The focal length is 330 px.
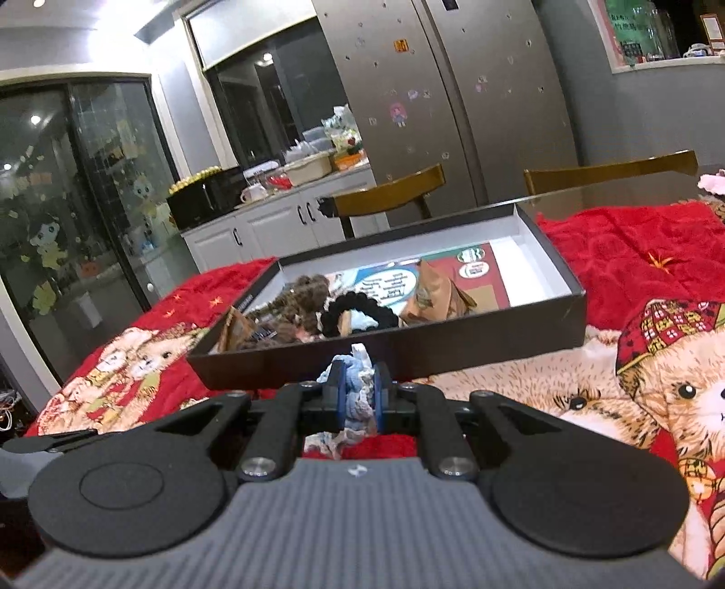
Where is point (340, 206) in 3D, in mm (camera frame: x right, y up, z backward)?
(-65, 292, -1195)

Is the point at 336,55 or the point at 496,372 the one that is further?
the point at 336,55

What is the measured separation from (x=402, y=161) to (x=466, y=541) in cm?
144.8

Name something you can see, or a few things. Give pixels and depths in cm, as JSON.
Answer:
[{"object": "blue scrunchie", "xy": [356, 394], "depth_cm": 12.2}]

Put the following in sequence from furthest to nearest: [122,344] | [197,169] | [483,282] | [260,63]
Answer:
[197,169] > [260,63] > [122,344] > [483,282]

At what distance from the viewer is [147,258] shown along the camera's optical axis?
6.438 ft

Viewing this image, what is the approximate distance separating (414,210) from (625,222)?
1.171 m

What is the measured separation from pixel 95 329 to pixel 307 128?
1852mm

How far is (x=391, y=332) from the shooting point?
213 millimetres

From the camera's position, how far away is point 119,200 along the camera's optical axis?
1.715m

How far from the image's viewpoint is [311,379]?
250mm

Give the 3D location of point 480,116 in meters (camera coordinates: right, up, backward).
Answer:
(0.504, 0.712, -1.215)

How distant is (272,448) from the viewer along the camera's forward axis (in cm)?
6.3

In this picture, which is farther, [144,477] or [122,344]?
[122,344]

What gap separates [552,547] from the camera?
0.103 feet

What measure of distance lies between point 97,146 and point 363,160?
171.6cm

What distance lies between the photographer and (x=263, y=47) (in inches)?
74.38

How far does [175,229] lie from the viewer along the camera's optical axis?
220.0cm
